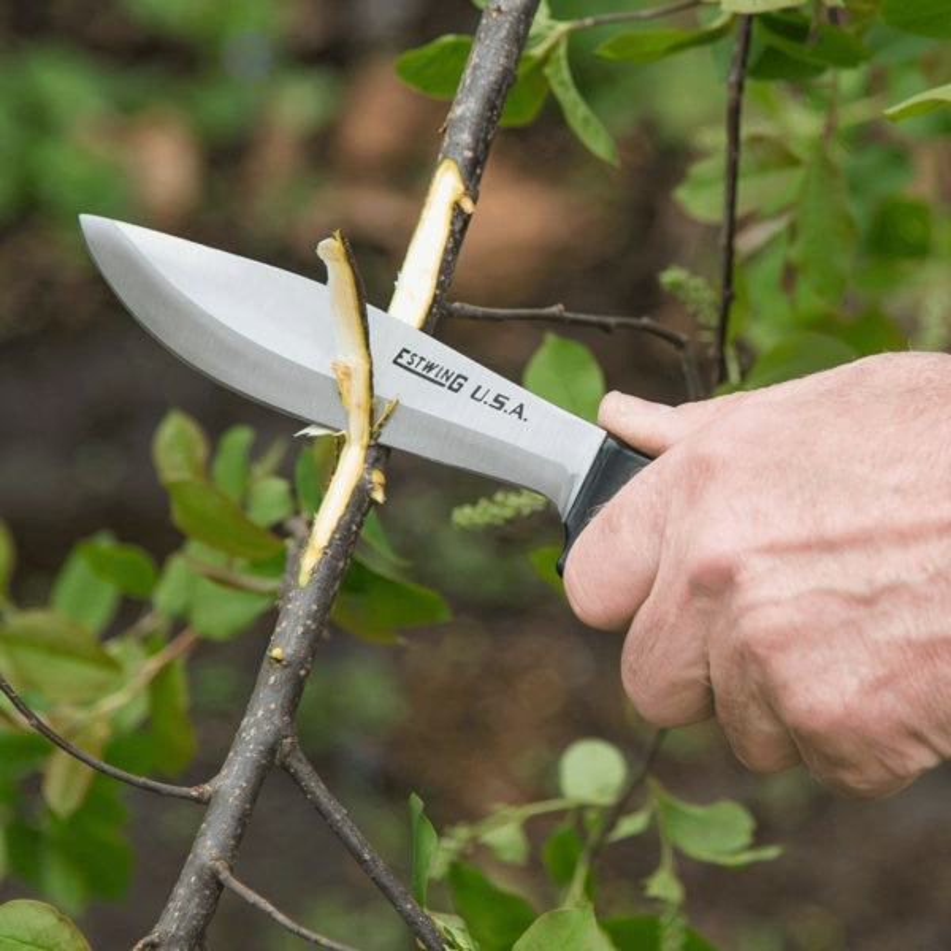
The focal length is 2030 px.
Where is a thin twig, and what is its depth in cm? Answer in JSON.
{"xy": [731, 192], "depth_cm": 56.7}
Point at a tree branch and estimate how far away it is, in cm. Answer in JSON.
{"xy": [263, 726], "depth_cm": 46.7}
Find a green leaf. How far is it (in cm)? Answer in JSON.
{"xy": [824, 229], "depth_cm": 59.4}
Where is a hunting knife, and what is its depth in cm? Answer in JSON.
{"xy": [408, 366], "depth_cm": 50.4}
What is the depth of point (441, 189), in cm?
51.1
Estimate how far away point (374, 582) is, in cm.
55.0
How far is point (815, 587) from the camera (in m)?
0.469
